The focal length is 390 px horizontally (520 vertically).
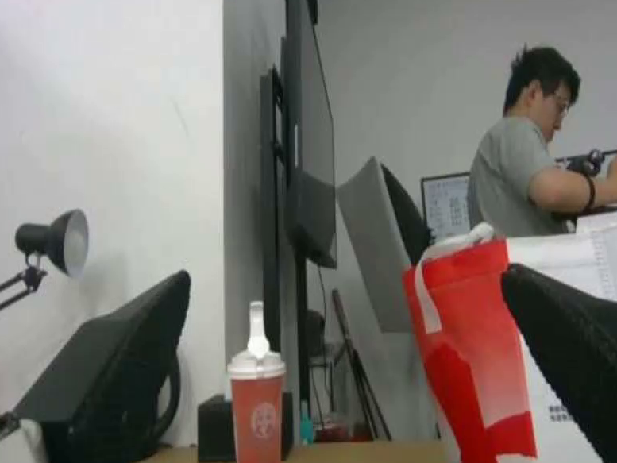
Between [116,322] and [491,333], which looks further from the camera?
[491,333]

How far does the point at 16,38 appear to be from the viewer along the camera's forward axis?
3.958 feet

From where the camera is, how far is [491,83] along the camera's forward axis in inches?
120.65

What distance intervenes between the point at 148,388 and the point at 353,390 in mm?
2993

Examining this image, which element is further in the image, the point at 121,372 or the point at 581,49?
the point at 581,49

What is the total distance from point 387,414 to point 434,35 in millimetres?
2353

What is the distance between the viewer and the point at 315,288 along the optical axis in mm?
2993

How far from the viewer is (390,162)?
3.15 metres

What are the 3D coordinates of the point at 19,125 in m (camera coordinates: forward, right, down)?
(1.168, -0.870, -0.239)

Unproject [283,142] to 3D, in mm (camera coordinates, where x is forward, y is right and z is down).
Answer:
(1221, -76, -210)

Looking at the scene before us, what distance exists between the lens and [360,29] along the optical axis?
3355 mm

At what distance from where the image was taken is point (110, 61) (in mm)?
1145

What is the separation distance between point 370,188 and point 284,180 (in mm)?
768

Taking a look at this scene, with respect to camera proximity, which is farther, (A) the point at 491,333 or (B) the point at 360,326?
(B) the point at 360,326

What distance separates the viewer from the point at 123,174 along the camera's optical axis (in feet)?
3.60

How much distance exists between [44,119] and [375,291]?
1.57 metres

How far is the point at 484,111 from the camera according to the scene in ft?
10.00

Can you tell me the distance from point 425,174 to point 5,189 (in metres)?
2.68

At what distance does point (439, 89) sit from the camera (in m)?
3.15

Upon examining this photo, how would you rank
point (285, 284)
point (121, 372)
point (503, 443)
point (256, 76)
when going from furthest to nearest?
point (285, 284)
point (256, 76)
point (503, 443)
point (121, 372)

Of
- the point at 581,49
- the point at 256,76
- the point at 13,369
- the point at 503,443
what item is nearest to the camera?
the point at 503,443

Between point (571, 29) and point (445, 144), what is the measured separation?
3.878ft

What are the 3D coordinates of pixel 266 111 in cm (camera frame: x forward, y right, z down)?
(115.2, -12.4, -26.7)
